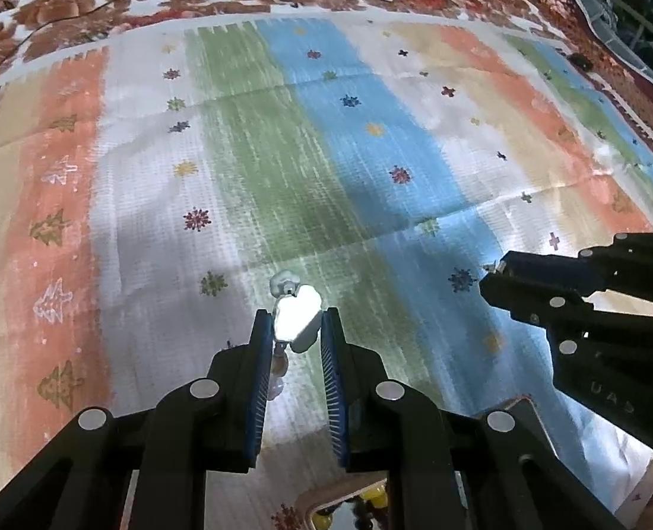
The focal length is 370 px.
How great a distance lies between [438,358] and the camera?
0.858ft

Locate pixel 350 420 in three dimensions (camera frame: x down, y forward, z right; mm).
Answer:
(34, 75, 6)

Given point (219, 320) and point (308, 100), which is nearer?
point (219, 320)

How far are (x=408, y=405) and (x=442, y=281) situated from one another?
23.1 cm

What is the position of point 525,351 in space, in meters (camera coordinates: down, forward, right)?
(0.075, 0.269, 0.167)

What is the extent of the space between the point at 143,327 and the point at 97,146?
20.7cm

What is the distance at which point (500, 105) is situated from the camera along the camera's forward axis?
44.0cm

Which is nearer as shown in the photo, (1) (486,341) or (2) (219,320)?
(2) (219,320)

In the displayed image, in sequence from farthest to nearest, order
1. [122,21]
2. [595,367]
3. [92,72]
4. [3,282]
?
1. [122,21]
2. [92,72]
3. [3,282]
4. [595,367]

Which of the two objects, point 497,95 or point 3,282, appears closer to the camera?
point 3,282

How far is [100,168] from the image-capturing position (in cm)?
29.1

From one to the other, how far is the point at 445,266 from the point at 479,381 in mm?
101

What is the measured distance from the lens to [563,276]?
152mm

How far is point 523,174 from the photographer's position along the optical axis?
1.237 ft

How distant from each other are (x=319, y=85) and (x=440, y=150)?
163mm

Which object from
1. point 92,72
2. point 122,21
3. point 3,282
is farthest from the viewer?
point 122,21

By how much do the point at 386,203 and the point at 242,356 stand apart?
0.252m

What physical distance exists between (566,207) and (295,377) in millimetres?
365

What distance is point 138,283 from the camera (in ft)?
0.817

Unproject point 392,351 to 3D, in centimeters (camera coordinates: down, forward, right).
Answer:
(6.3, 26.1, 4.9)

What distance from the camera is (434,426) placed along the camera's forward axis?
70 millimetres

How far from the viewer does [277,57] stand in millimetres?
419

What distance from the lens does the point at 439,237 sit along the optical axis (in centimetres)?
31.4
